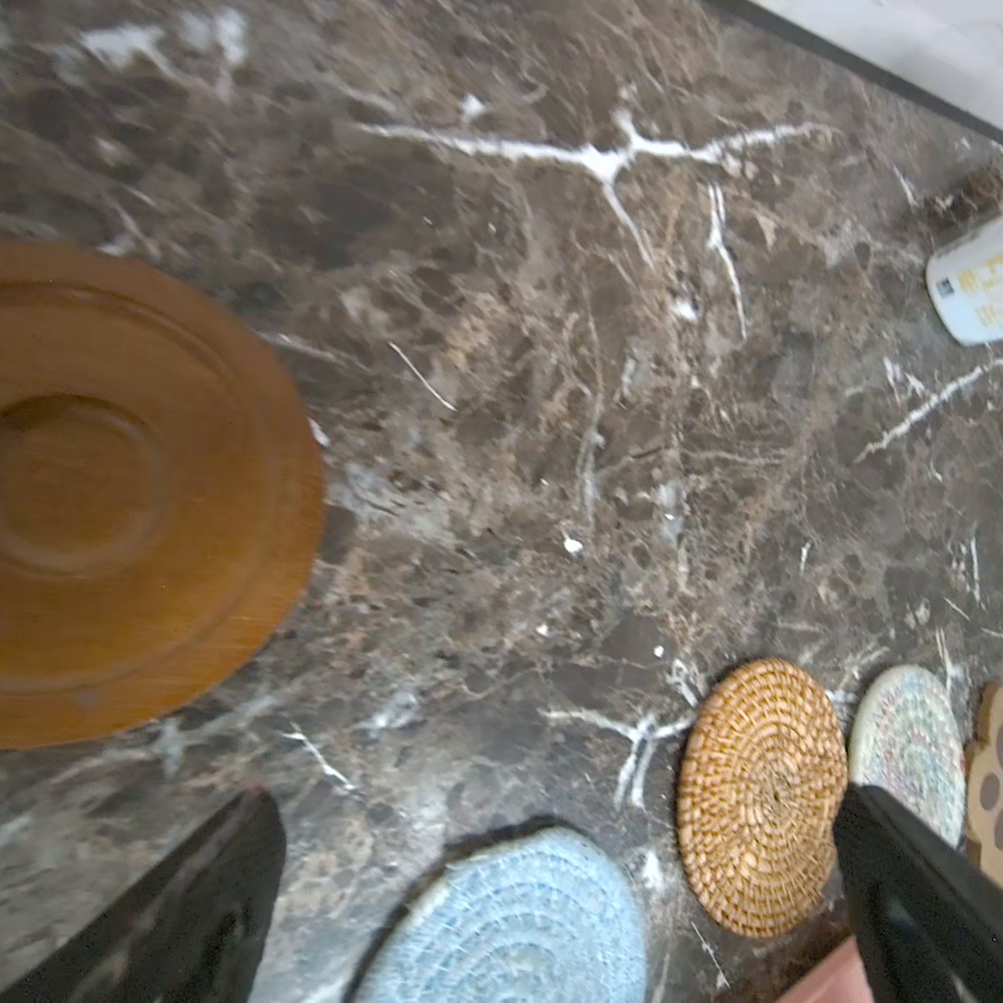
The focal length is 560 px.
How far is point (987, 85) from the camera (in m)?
0.448
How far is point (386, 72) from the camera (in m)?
0.191
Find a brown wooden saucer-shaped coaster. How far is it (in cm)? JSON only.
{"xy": [45, 457], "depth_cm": 13.2}
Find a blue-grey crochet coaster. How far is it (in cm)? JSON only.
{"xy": [525, 924], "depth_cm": 18.1}
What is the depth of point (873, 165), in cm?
35.0
